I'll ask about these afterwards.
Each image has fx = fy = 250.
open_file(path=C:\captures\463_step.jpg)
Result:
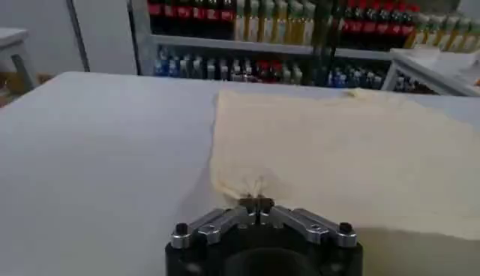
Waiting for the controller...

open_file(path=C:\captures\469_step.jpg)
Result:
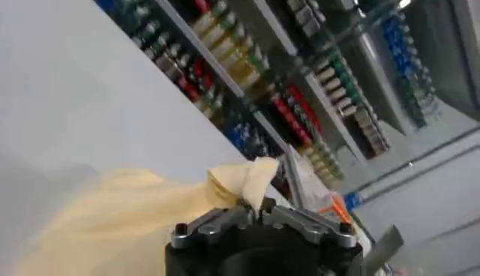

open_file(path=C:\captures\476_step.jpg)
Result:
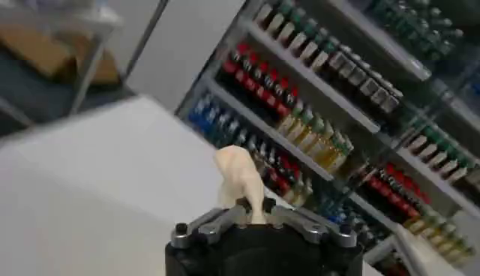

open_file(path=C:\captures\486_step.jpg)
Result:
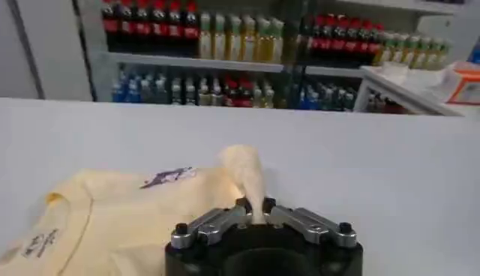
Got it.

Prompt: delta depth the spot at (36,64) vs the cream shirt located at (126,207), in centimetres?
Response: 143.2 centimetres

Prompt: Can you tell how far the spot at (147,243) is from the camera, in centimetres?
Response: 23.0 centimetres

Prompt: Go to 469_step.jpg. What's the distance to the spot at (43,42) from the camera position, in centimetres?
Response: 31.6 centimetres

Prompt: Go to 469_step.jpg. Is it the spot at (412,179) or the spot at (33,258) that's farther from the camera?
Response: The spot at (412,179)

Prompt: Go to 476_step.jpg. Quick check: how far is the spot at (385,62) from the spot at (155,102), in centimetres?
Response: 169.7 centimetres

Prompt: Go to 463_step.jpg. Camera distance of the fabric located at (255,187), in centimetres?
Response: 33.8 centimetres

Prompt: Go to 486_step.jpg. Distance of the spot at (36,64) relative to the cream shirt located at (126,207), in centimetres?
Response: 201.4 centimetres

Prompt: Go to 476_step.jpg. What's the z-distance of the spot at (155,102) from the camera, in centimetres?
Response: 208.9 centimetres

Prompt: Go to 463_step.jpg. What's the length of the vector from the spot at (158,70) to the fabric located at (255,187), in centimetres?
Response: 122.8 centimetres

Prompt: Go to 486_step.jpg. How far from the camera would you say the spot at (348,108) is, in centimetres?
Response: 144.6 centimetres

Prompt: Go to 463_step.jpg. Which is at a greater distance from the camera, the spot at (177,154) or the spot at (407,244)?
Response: The spot at (177,154)

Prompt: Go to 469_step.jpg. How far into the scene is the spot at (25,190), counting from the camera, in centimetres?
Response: 21.2 centimetres

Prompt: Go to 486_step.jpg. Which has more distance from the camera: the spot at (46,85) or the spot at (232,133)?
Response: The spot at (46,85)

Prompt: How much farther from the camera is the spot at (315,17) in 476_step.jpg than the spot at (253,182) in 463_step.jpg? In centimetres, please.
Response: 110.3 centimetres

